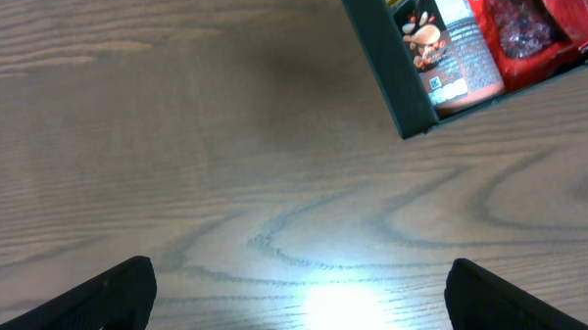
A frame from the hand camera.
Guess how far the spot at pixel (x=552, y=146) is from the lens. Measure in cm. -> 29.5
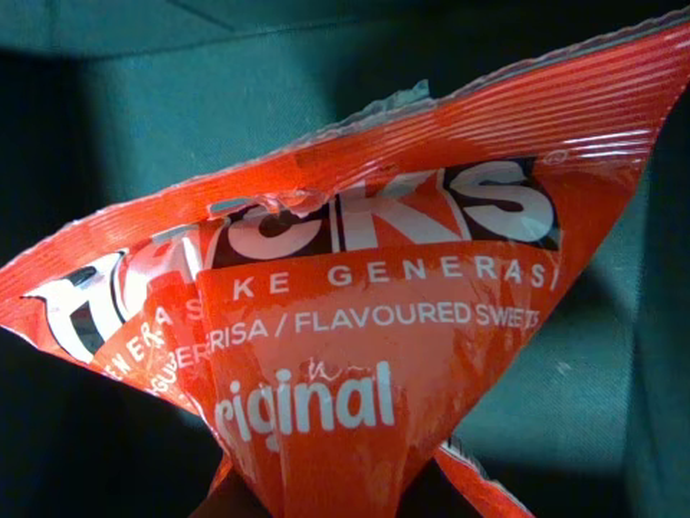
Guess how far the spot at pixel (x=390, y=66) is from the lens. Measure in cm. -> 13.8
